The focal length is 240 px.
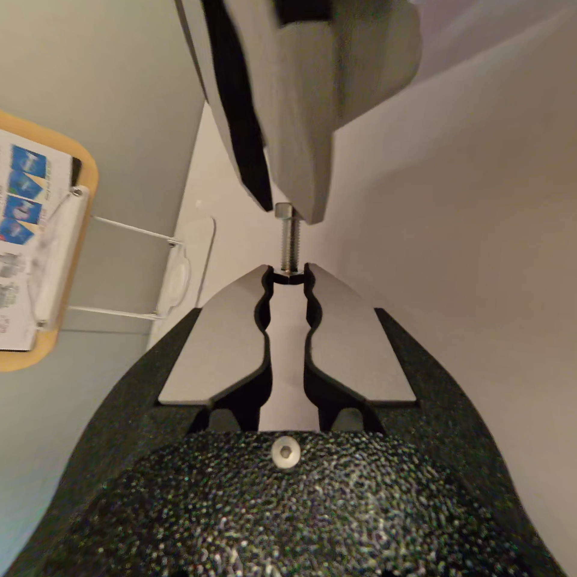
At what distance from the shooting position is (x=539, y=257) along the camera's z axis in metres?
0.110

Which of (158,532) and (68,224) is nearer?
(158,532)

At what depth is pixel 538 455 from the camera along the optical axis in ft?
0.323

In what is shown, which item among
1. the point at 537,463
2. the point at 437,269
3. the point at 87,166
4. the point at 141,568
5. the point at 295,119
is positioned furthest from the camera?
the point at 87,166

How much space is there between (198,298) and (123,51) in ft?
1.585

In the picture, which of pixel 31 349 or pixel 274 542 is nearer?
pixel 274 542

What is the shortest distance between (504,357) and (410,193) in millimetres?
107

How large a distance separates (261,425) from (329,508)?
19.4cm

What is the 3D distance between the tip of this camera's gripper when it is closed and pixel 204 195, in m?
0.356

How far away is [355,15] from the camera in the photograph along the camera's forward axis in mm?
66

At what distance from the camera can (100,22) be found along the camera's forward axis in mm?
418

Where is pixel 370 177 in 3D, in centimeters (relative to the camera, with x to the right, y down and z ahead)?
(6.2, -8.4, 18.4)

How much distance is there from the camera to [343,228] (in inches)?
7.63

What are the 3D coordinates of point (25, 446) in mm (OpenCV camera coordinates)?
(-424, 255, 391)

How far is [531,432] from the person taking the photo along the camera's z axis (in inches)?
3.99

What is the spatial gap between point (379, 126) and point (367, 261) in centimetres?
10.7

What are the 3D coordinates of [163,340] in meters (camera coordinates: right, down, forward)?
(-0.042, 0.018, 0.081)

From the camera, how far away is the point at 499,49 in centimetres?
13.7

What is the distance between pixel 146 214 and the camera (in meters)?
0.481

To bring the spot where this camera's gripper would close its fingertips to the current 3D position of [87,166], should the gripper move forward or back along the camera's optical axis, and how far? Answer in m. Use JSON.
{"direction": "forward", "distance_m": 0.212}

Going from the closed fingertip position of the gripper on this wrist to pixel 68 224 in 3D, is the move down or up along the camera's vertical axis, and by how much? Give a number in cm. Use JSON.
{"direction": "up", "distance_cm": 8.0}

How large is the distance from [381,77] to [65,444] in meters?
0.639

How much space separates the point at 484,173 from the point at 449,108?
0.179 feet

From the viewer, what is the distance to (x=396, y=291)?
15.3 centimetres

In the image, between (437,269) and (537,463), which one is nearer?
(537,463)

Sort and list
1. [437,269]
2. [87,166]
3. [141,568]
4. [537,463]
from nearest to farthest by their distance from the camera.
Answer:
1. [141,568]
2. [537,463]
3. [437,269]
4. [87,166]

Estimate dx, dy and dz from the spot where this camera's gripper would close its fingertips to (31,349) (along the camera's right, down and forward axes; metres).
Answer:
(-0.355, 0.093, 0.190)
